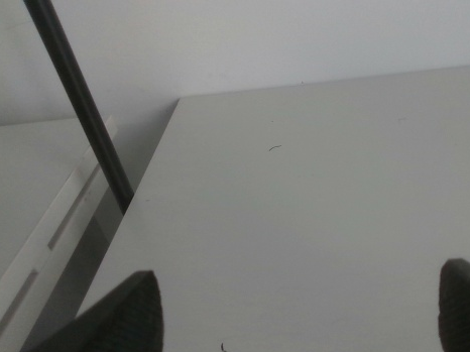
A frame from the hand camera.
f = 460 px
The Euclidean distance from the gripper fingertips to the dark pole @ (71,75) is 364 millimeters.
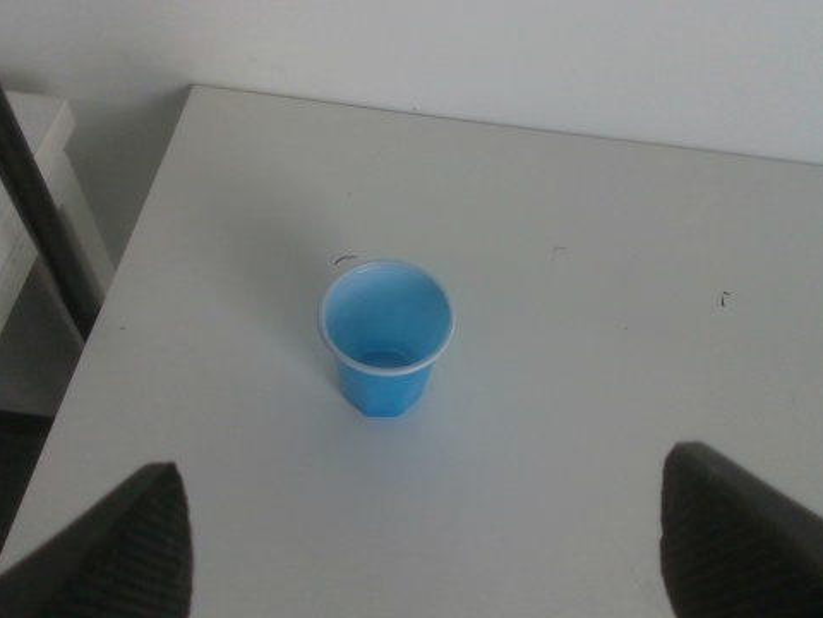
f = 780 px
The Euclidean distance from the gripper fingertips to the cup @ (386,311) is 332 millimeters.
